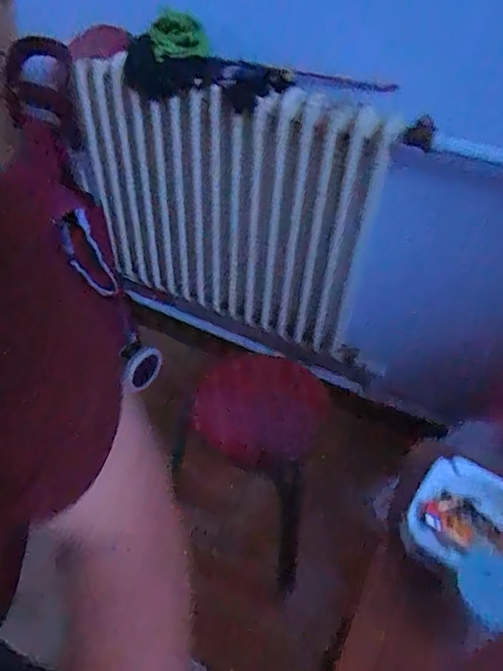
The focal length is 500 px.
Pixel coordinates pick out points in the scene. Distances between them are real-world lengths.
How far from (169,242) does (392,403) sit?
0.717 metres

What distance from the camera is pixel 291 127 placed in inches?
36.63

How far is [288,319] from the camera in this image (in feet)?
4.289

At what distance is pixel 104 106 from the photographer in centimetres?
110.1

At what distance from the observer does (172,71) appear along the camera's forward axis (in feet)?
3.169

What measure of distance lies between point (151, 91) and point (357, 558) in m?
1.085

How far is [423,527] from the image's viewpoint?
0.436m

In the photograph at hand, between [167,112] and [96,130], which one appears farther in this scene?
[96,130]

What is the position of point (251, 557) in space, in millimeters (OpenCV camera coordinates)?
(1, 514, 1148)

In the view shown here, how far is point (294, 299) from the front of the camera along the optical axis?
126.5cm

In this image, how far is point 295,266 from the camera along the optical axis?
1.201m

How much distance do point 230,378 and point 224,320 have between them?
0.562 feet

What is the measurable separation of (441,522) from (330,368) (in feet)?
2.870

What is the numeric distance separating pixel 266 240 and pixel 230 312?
0.262 meters

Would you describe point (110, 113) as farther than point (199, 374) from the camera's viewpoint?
No

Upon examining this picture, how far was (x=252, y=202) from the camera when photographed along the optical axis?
111.9cm

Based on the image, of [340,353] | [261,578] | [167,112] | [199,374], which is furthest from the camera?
[199,374]

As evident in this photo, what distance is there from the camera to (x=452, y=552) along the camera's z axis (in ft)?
1.389

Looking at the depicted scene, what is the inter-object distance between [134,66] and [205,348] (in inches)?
29.26

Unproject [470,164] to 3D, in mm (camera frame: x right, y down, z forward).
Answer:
(381, -298, 865)

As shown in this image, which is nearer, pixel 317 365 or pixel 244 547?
pixel 244 547

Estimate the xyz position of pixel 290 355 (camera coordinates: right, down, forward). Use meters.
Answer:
(0.105, 0.053, 1.343)

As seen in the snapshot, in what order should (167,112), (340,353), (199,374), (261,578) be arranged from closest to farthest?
(167,112), (261,578), (340,353), (199,374)
